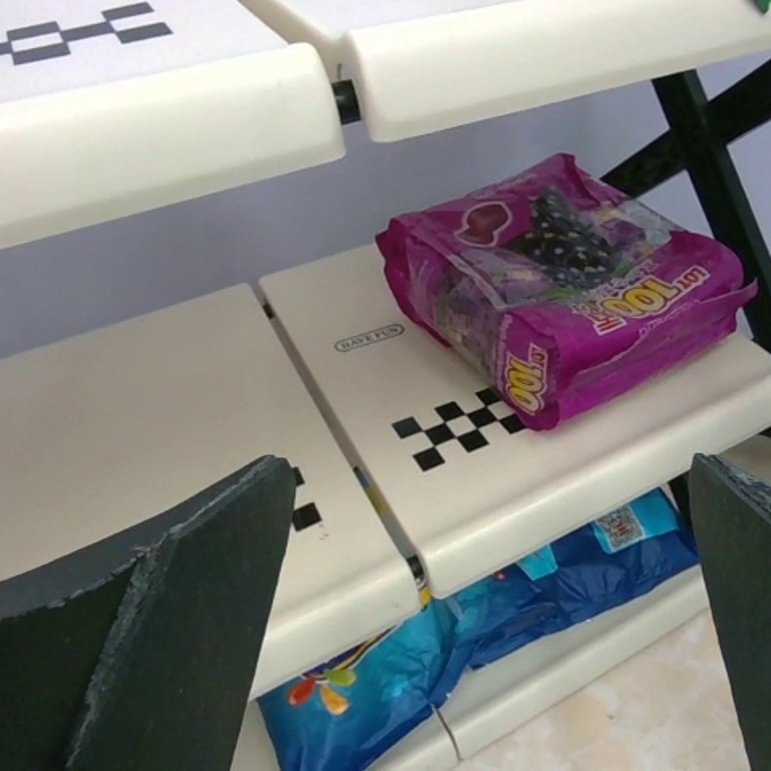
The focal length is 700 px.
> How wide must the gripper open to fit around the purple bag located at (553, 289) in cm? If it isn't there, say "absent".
14.6
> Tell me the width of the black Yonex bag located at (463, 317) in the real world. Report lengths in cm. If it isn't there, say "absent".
absent
